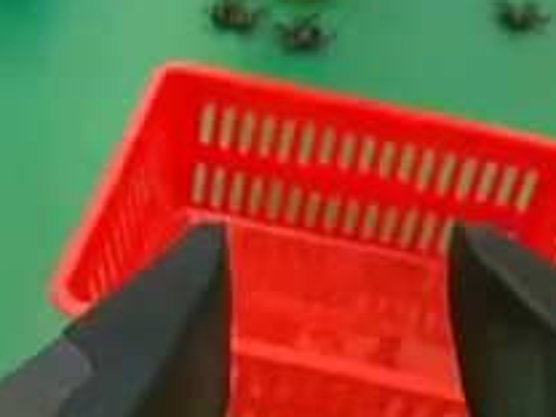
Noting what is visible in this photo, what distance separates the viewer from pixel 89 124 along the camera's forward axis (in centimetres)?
34.4

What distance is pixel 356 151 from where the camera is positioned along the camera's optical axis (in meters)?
0.294

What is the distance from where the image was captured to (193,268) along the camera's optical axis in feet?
0.307

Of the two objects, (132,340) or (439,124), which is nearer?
(132,340)

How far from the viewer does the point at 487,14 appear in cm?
46.7

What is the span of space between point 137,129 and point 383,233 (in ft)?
0.346

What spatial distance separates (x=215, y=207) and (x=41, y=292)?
0.069 meters

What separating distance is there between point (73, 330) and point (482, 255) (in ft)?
0.148

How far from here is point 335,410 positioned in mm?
226

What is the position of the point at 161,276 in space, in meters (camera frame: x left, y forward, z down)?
(0.012, 0.091, 0.007)

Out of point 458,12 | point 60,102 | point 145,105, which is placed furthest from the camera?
point 458,12

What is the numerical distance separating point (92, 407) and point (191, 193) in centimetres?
24.6

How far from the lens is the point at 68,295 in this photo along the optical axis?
0.210 meters

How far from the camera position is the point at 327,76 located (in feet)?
1.303

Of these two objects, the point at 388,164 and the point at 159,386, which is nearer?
the point at 159,386

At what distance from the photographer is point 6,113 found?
13.35 inches

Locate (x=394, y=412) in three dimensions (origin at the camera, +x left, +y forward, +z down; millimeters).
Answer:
(-29, 224, 51)

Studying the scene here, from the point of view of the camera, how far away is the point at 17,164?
32.0cm

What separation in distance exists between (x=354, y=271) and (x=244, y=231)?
0.135 ft

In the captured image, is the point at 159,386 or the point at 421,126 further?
the point at 421,126

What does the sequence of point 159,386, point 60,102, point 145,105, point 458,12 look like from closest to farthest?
point 159,386
point 145,105
point 60,102
point 458,12

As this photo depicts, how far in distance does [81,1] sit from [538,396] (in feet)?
1.203

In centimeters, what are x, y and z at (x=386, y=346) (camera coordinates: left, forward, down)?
(-3.4, 28.3, 4.3)
